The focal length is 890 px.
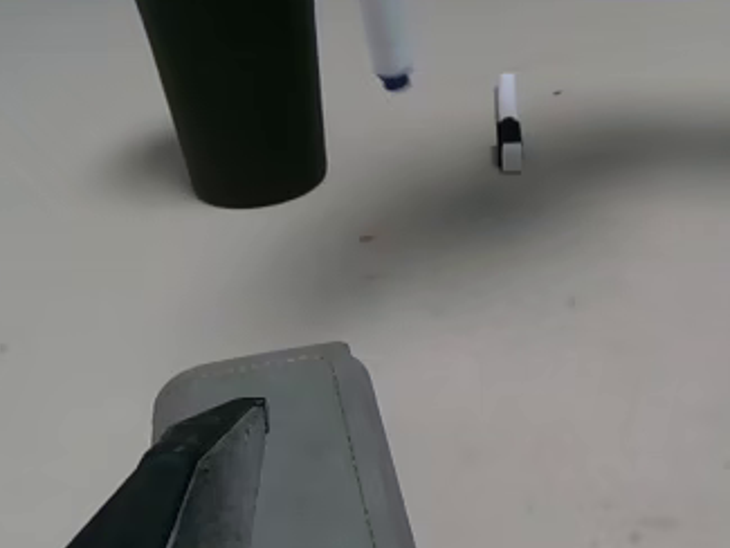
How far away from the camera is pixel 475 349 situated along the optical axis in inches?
10.80

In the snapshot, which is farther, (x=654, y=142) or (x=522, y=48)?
(x=522, y=48)

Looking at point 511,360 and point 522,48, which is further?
point 522,48

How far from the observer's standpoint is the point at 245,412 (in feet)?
0.37

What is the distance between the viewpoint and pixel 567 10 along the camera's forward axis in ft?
1.92

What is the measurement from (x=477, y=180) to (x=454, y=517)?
0.631 feet

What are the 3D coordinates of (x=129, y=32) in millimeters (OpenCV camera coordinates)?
(-163, -168, 641)

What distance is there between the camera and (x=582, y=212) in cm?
34.3

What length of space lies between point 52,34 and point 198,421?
61.7 cm

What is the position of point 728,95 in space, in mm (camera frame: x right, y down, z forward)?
(180, -88, 429)

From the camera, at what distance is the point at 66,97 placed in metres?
0.53

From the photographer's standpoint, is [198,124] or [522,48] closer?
[198,124]

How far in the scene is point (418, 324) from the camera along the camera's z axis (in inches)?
11.38

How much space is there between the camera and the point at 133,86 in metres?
0.54

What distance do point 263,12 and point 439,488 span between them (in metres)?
0.20

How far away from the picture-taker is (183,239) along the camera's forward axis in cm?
36.0

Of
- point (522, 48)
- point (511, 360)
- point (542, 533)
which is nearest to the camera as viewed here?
point (542, 533)

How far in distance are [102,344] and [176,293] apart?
0.04 metres

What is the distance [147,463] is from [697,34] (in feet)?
1.63

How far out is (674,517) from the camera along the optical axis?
8.07 inches

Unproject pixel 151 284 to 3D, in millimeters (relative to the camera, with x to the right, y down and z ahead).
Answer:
(-78, 4, 332)

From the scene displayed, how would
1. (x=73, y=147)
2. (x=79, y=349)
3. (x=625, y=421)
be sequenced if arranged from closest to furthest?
1. (x=625, y=421)
2. (x=79, y=349)
3. (x=73, y=147)

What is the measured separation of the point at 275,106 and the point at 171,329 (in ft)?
0.34
